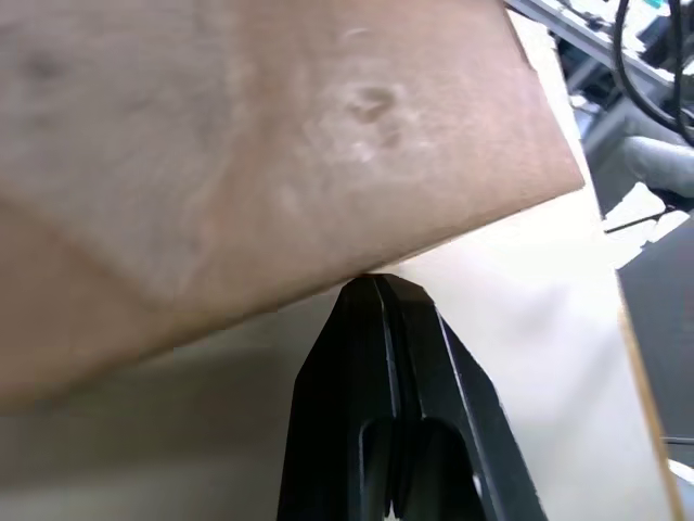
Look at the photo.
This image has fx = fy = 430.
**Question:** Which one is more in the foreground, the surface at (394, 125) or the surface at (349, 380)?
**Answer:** the surface at (349, 380)

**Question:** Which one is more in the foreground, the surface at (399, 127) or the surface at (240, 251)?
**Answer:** the surface at (240, 251)

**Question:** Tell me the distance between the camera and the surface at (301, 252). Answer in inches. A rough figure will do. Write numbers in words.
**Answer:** three inches

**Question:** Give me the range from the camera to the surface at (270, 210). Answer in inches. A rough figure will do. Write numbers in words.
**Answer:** three inches

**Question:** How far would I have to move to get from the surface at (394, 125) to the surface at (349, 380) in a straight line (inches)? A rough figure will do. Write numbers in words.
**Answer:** two inches

